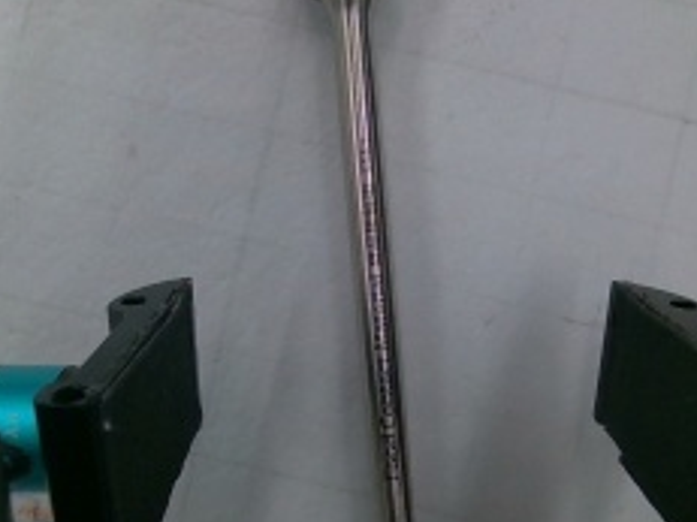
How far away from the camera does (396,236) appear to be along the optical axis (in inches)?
4.66

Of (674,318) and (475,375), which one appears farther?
(475,375)

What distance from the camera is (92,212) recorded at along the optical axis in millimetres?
118

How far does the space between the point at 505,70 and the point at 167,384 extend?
8.1 centimetres

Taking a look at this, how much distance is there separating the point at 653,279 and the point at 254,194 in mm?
73

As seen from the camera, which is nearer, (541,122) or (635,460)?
(635,460)

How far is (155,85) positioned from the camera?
119mm

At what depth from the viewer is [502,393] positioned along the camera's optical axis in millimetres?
117

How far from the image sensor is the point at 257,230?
11.8cm

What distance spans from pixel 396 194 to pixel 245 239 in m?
0.028

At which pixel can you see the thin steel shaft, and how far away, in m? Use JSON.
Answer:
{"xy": [375, 309], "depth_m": 0.109}

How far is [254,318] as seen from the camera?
0.384ft

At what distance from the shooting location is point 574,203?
0.119 meters

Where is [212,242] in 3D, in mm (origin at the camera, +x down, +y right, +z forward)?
(-3, -24, 118)

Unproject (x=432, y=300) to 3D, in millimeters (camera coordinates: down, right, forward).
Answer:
(7, 15, 118)

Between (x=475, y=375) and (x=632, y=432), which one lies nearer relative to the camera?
(x=632, y=432)

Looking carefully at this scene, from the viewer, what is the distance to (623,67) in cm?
12.1

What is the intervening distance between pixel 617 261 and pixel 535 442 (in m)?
0.036
